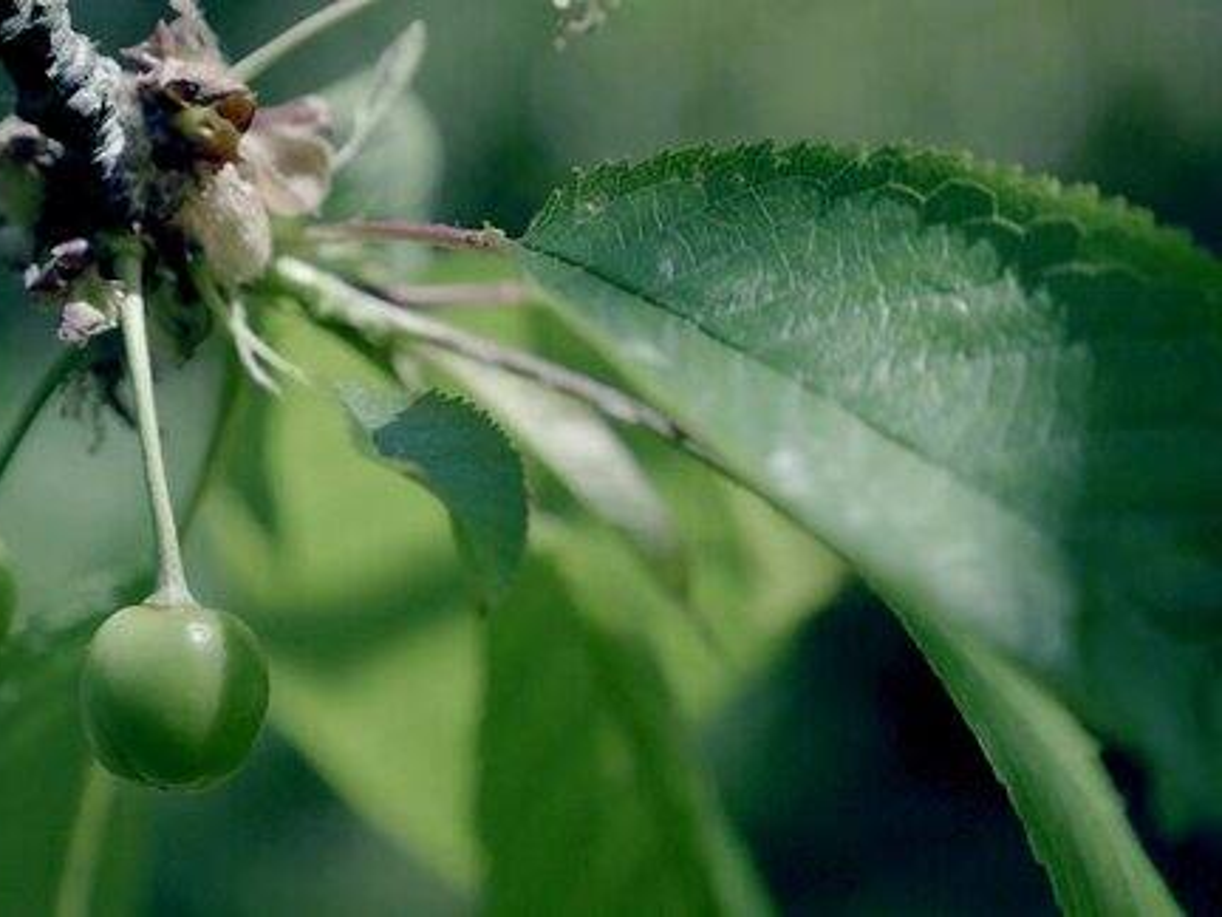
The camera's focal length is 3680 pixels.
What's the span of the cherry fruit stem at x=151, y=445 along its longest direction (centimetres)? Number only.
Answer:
2.1
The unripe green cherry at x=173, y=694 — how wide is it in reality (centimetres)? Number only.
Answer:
1.2
